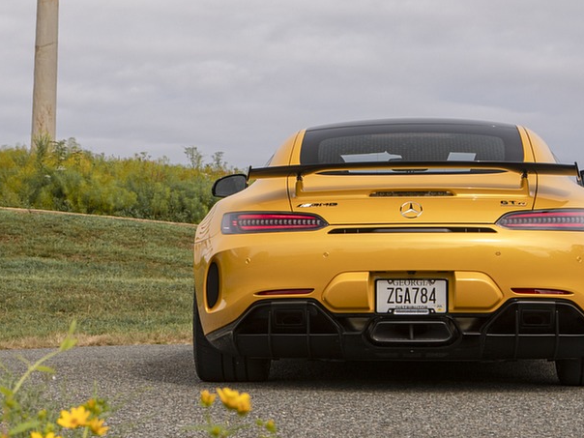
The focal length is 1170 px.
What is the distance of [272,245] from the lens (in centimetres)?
555

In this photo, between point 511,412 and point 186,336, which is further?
point 186,336

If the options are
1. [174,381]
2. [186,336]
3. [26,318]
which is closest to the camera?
[174,381]

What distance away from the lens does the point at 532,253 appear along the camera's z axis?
5.42 metres

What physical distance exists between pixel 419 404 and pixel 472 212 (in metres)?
0.94

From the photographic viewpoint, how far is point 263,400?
5524 millimetres

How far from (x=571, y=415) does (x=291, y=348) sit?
134cm

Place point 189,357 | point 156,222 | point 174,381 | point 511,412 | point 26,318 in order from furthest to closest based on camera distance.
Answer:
point 156,222
point 26,318
point 189,357
point 174,381
point 511,412

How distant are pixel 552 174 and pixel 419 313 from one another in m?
0.96

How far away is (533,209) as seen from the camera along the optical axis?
551 cm

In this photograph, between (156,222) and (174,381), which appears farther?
(156,222)

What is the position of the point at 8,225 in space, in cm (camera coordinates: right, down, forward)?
(-492, 12, 2017)

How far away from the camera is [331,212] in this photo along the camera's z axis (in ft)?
18.3

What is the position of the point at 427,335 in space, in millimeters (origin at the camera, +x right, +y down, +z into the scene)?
(648, 554, 5573)

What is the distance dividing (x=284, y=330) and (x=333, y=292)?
0.33 m

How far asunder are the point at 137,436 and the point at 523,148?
2900 millimetres

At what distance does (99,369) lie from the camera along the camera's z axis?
6.83m

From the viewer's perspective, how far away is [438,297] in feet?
18.0

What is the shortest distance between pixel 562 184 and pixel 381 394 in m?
1.39

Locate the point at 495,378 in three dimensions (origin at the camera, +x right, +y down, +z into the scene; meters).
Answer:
(1.16, 0.91, 6.65)

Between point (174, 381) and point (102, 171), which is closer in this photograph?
point (174, 381)

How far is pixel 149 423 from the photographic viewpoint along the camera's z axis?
194 inches

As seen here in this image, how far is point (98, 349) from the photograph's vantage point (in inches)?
341
